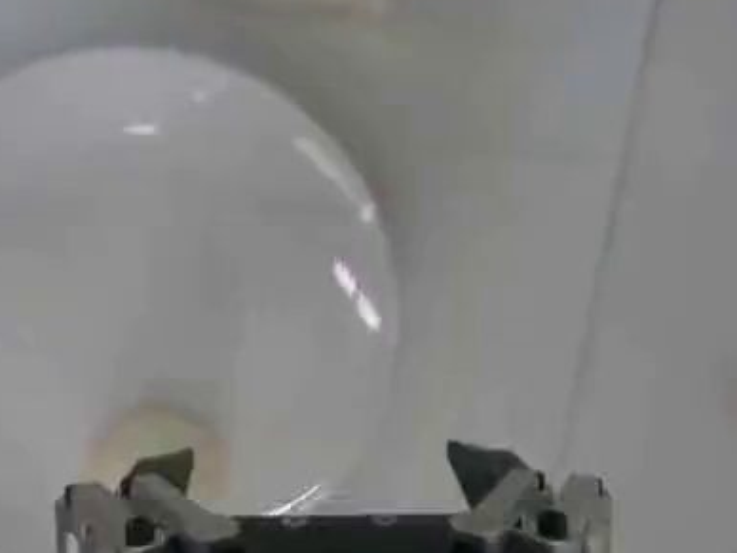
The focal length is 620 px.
Pixel (350, 373) vs pixel (584, 257): is the first one farther from the camera? Reply YES or NO.
NO
How far is pixel (377, 14) away from pixel (441, 356)? Give it in cm.
about 24.1cm
Is it pixel (202, 54) or pixel (483, 346) that's closer to the camera?
pixel (202, 54)
What's the z-distance of pixel (498, 259) from the camera? Give it in cm.
about 48.0cm
Compute the depth of pixel (377, 14) in camera coordinates. Give it in cm.
about 42.4cm
How far does pixel (441, 356) lie from the point of view of this shot? Give it in cm.
about 46.3cm
